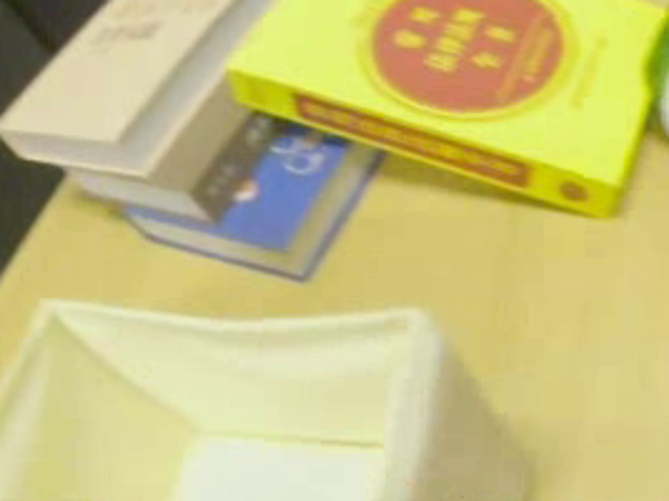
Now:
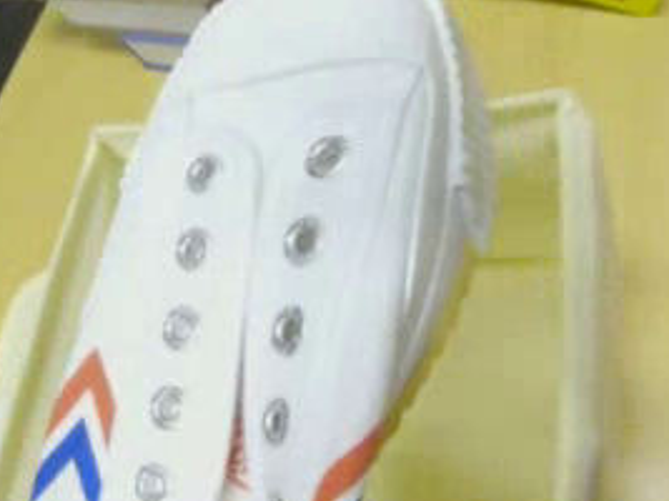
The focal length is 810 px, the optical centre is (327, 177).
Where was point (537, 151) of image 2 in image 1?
[380, 371]
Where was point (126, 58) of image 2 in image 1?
[129, 230]
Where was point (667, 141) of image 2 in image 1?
[602, 344]
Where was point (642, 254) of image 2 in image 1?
[557, 454]
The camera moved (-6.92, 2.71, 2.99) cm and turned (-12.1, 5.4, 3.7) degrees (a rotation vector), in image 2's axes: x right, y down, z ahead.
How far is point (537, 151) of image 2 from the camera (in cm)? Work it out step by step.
Same point in image 1: (380, 371)
Lens distortion: too large to triangulate
Estimated depth: about 26.4 cm
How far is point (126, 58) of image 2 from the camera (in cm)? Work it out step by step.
Same point in image 1: (129, 230)
Lens distortion: too large to triangulate
Estimated depth: about 59.8 cm
